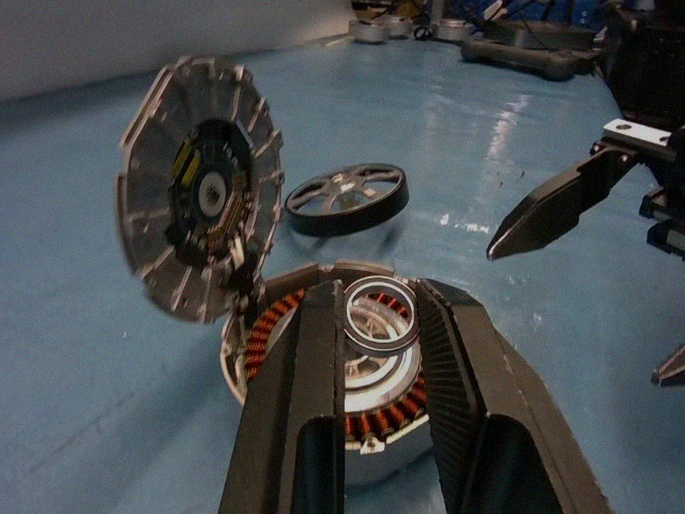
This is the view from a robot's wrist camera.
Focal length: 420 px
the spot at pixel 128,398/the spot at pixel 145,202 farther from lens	the spot at pixel 128,398
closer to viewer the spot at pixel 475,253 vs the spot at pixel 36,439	the spot at pixel 36,439
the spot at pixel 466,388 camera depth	6.7 centimeters
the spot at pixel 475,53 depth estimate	78.6 centimeters
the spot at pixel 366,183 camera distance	27.8 centimeters
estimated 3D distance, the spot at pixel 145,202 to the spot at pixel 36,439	10.8 centimeters
